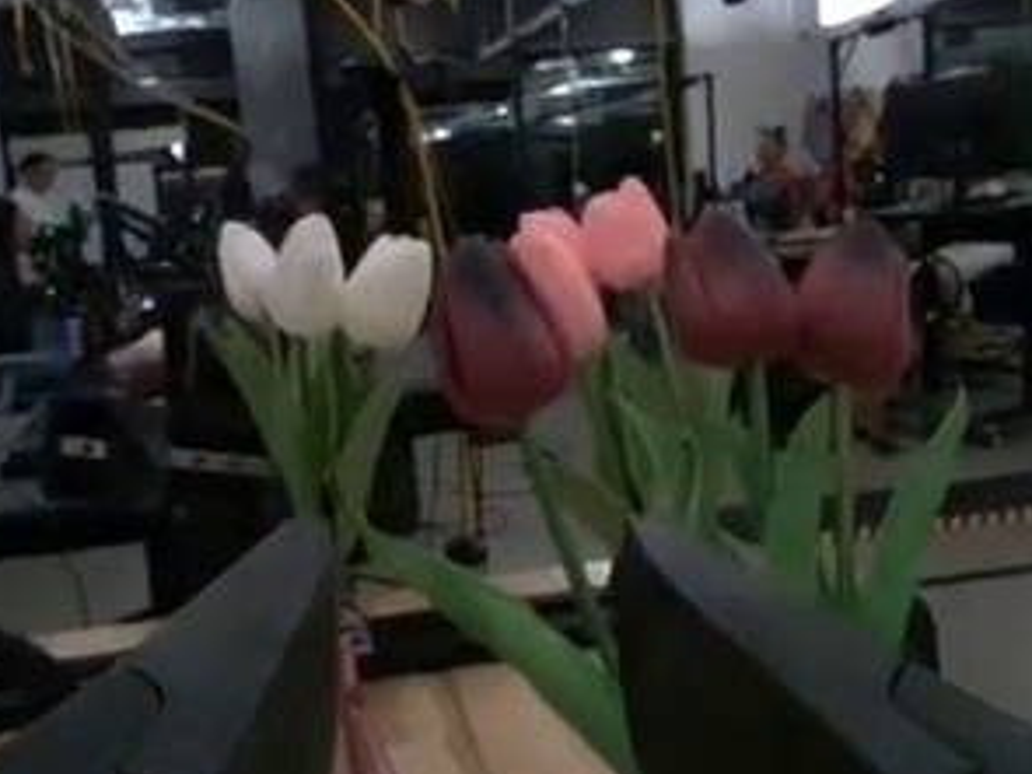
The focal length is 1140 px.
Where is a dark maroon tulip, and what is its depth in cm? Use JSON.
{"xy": [729, 295], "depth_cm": 29.9}
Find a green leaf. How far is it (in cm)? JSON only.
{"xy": [914, 506], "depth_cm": 29.4}
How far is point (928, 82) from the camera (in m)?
4.793
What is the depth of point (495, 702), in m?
0.747
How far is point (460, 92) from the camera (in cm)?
569.7
